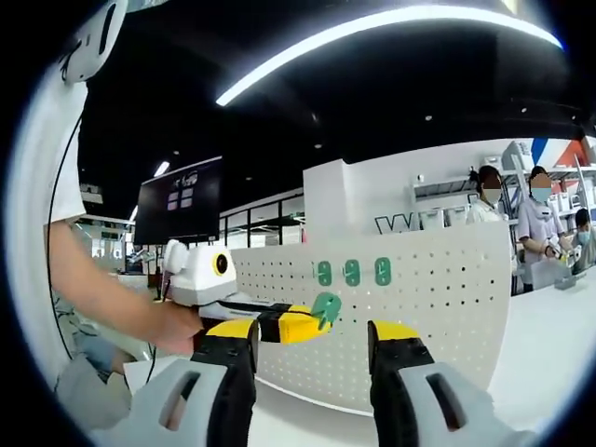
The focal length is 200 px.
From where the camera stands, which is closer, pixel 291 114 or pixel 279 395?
pixel 279 395

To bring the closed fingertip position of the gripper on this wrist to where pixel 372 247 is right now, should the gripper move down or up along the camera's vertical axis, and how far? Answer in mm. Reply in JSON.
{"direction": "up", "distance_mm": 26}

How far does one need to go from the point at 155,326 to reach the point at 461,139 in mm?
3478

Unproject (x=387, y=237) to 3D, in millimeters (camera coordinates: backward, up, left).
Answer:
(-290, -14, -123)

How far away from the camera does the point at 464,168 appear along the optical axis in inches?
80.76

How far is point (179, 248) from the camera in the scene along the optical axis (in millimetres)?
181

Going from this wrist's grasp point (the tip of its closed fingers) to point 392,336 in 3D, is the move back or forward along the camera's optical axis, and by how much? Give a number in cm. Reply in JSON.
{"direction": "back", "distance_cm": 5.0}

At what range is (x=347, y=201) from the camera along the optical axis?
9.318 ft

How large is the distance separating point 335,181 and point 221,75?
218.1 centimetres

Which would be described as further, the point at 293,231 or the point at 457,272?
the point at 293,231

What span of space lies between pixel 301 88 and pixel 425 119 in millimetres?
1644

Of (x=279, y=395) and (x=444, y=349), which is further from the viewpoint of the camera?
(x=279, y=395)

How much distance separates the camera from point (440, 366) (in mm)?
46

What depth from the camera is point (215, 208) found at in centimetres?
69.7

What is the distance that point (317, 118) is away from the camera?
7.550 ft

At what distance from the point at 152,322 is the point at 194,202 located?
66.2 cm

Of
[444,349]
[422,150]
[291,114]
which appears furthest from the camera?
[422,150]

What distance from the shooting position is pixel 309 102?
80.52 inches

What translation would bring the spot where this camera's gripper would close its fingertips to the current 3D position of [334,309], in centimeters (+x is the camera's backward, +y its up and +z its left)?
(-4.8, -2.1, -1.3)

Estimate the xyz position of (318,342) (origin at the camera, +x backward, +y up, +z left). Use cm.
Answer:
(-33.5, -21.8, -1.7)

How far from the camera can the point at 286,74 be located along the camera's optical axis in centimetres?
161.2

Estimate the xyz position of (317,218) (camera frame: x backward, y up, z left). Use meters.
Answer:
(-3.053, 0.160, -0.125)

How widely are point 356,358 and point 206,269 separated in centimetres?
29.1

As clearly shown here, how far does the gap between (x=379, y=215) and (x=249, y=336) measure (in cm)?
287.8

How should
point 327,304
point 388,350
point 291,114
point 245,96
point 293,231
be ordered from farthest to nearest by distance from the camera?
point 293,231, point 291,114, point 245,96, point 327,304, point 388,350

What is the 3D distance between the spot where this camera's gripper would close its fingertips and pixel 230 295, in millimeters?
145

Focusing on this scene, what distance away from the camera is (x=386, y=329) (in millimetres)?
86
